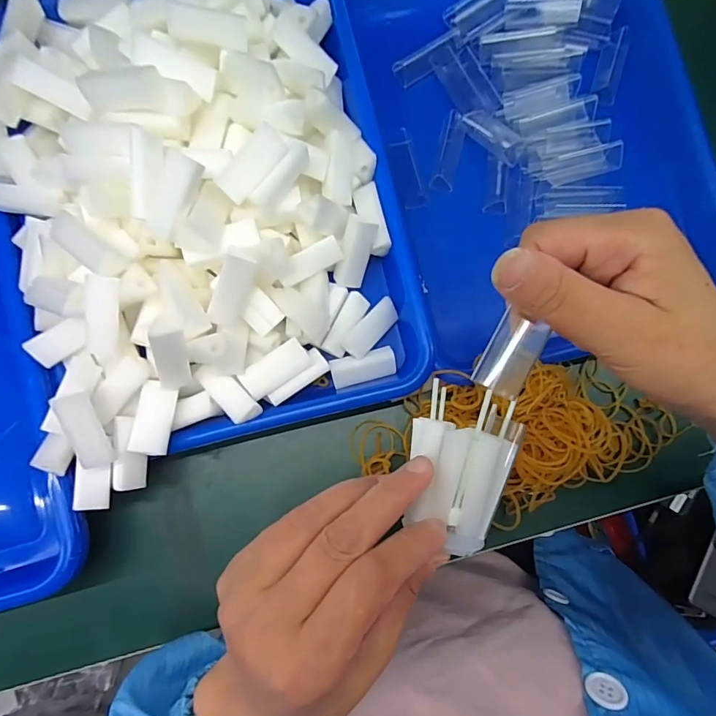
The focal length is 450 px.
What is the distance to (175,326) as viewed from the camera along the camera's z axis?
264 millimetres

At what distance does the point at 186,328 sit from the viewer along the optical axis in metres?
0.268

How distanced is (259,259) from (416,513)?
0.171 meters

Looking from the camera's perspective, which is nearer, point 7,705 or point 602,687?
point 602,687

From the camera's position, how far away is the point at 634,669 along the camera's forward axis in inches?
8.72

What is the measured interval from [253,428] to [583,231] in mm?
222

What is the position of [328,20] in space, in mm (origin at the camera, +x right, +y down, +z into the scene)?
(-19, -238, 357)

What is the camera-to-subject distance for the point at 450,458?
0.186 meters

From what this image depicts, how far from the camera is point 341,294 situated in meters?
0.326

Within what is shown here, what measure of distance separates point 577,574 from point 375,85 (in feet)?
1.473

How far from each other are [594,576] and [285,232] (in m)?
0.396

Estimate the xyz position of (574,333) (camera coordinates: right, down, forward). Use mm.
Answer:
(85, -9, 171)

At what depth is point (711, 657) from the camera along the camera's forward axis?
0.256 m

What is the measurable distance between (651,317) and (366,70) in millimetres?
312

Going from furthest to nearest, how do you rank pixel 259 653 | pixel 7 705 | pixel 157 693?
pixel 7 705, pixel 157 693, pixel 259 653

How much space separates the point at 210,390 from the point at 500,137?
0.933 ft

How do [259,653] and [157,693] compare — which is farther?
[157,693]

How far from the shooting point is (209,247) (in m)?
0.274

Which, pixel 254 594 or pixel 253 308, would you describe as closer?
pixel 254 594

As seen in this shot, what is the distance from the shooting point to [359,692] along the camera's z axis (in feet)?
0.586

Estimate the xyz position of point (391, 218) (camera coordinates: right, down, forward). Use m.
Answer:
(0.025, -0.094, 0.325)

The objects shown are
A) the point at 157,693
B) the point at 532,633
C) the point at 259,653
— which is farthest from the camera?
the point at 532,633

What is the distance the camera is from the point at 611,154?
337 millimetres
